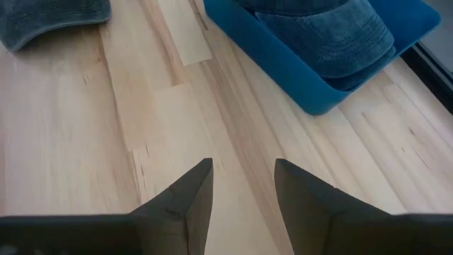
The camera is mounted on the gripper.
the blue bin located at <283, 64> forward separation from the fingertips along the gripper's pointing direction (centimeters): 17.3
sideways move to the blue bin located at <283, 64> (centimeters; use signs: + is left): -5.5
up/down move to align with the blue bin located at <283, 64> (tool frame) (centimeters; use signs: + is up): 3.3
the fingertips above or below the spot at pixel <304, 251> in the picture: above
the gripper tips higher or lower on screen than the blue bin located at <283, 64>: lower
